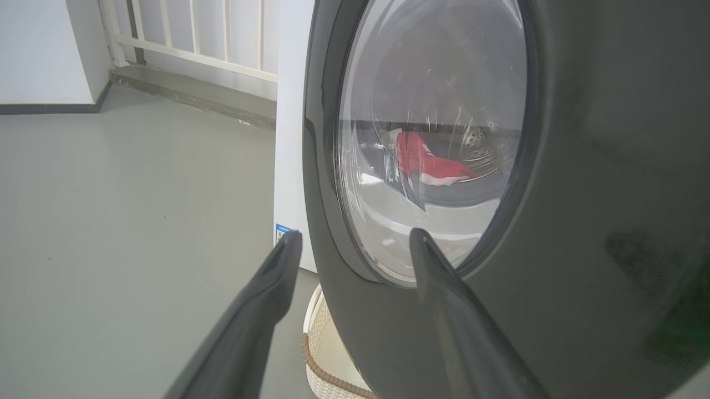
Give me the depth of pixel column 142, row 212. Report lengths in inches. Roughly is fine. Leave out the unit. 31
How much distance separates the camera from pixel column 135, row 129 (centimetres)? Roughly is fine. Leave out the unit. 117
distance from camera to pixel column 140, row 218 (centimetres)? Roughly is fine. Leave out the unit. 77
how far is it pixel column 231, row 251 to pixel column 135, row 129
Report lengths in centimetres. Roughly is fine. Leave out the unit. 89
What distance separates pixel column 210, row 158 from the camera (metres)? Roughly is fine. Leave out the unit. 1.07
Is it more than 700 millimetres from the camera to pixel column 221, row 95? Yep.
